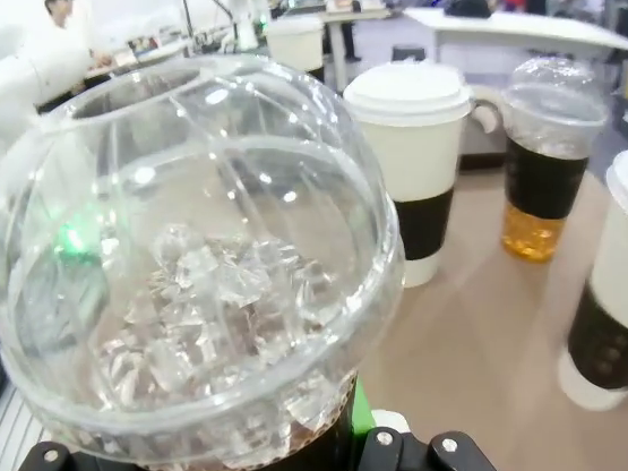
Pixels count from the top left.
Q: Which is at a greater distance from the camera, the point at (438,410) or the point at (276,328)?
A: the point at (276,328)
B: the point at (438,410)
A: B
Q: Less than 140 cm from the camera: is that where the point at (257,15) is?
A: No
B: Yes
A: A
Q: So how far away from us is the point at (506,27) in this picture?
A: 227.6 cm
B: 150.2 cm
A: B
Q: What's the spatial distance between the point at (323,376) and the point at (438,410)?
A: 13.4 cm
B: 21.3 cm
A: B
